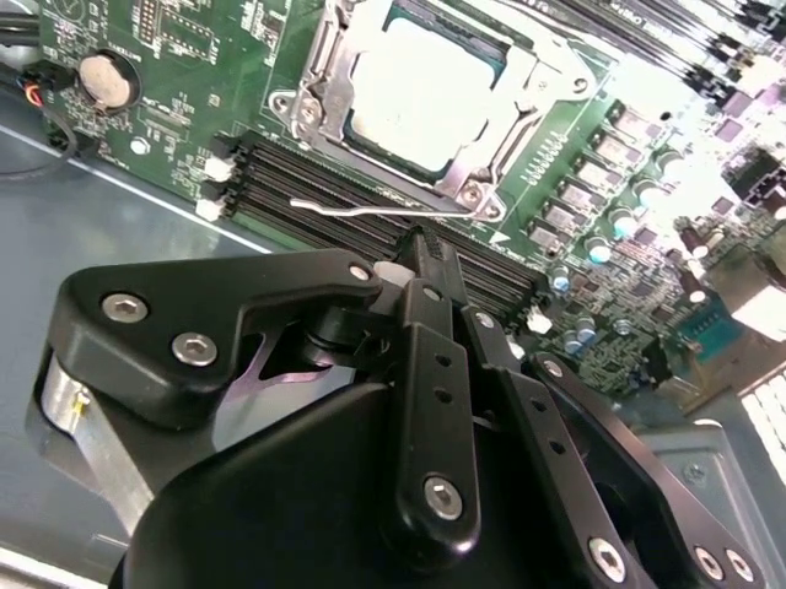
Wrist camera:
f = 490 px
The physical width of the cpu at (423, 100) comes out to 4.8 centimeters.
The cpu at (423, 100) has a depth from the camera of 17.1 centimeters.
